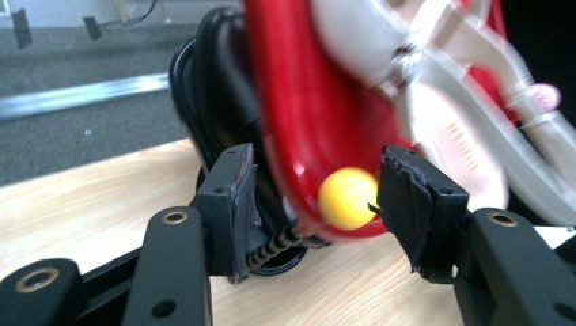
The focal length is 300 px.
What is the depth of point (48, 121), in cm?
108.9
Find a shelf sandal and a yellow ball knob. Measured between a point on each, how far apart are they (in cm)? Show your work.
Shelf sandal: pixel (448, 107), depth ≈ 14.5 cm
Yellow ball knob: pixel (348, 198), depth ≈ 15.0 cm
Difference in the image plane ≈ 6.7 cm
Depth difference = 15.0 − 14.5 = 0.5 cm
Total distance = √(difference in the image plane² + depth difference²) = √(6.7² + 0.5²) = 6.7 cm
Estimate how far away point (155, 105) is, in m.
1.273
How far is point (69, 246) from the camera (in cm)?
39.0
